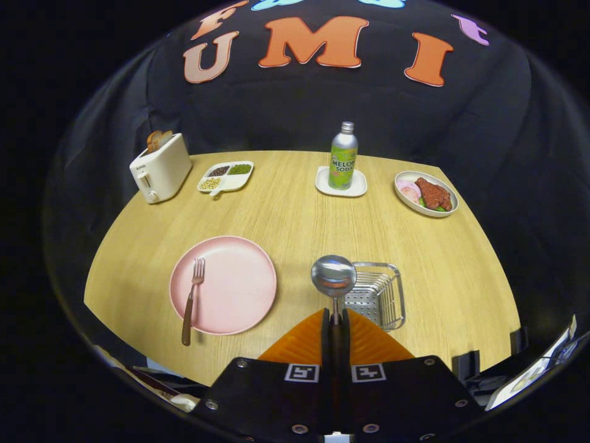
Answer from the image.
[request] Find a pink plate and give the pixel. (Use 'None' if it's out of view.)
[reply] [233, 288]
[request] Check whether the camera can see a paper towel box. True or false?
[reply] false
[request] Pixel [392, 181] or the wooden table at [295, 215]: which one is nearer the camera? (Use 'None' if it's out of view.)
[reply] The wooden table at [295, 215].
